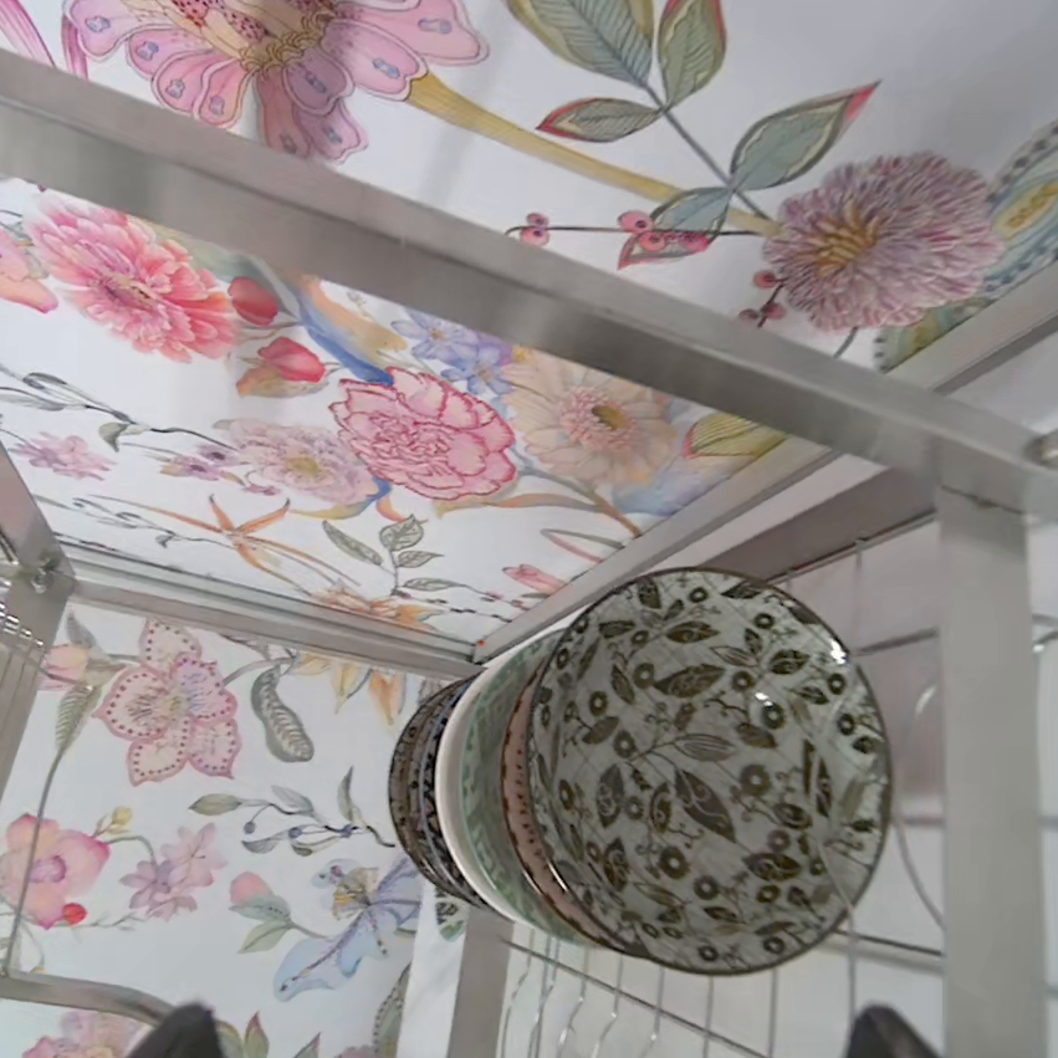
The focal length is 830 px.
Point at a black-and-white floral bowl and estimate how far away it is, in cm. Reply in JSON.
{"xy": [703, 772], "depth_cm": 30.1}
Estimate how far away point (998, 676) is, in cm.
20.2
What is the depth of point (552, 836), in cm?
27.3
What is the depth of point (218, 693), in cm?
92.3
